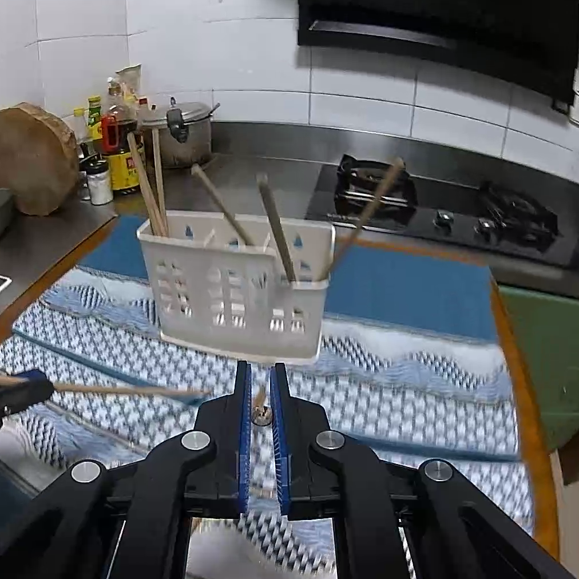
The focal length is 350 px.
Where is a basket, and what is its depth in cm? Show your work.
Position in the image: (223, 296)
Edges: (149, 280), (325, 295)
Span in the image = sqrt((325 - 149)^2 + (295 - 280)^2) = 177 px
Actual span ≈ 18.7 cm
Distance from the camera = focal length * actual span / span in the image = 350 * 18.7 / 177 = 37.0 cm
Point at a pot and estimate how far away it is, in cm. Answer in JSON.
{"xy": [185, 126], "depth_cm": 91.0}
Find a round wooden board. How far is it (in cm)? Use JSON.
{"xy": [26, 152], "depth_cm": 69.6}
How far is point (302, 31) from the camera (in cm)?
82.2
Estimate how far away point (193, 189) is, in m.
0.887
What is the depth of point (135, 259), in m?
0.571
